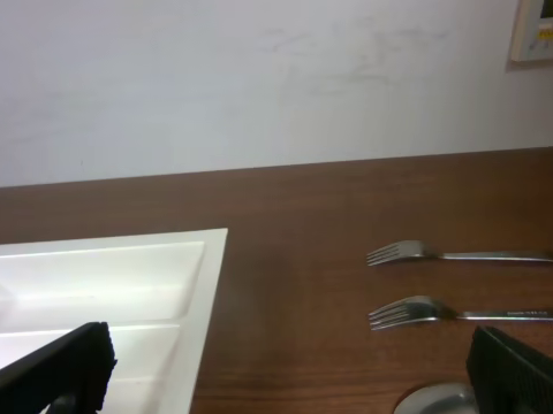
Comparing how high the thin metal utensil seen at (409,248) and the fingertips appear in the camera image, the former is higher.
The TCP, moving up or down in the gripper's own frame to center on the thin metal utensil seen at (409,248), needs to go 0.13 m down.
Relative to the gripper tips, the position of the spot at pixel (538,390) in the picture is lower.
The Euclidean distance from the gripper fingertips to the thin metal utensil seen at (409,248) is 0.33 m.
